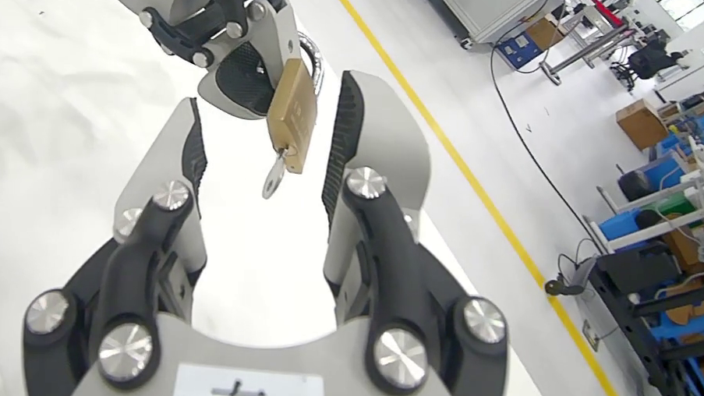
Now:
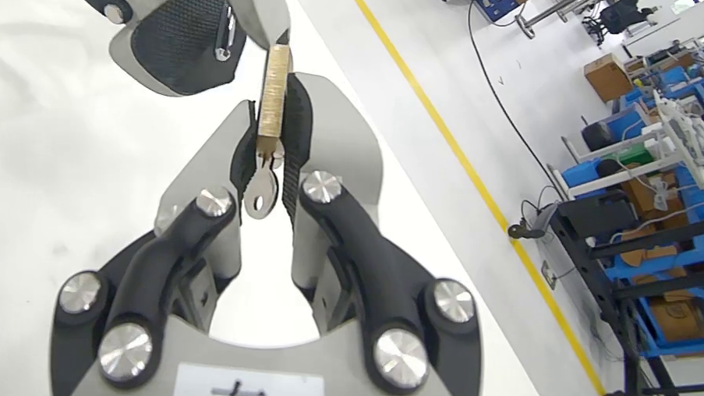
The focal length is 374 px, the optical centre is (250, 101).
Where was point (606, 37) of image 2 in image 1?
[637, 82]
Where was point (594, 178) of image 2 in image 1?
[634, 230]
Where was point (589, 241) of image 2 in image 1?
[632, 297]
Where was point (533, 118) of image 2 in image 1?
[565, 166]
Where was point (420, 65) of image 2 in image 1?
[444, 112]
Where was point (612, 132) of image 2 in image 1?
[650, 180]
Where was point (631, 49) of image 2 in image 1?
[663, 94]
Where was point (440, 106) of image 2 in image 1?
[466, 154]
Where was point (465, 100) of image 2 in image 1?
[493, 148]
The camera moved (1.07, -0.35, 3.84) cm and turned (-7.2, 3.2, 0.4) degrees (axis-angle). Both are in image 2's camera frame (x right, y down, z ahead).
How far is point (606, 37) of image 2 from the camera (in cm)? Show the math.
In image 1: (637, 82)
Lens distortion: too large to triangulate
Depth ≈ 563.0 cm
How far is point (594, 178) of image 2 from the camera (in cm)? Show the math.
In image 1: (634, 230)
Lens distortion: too large to triangulate
Depth ≈ 254.7 cm
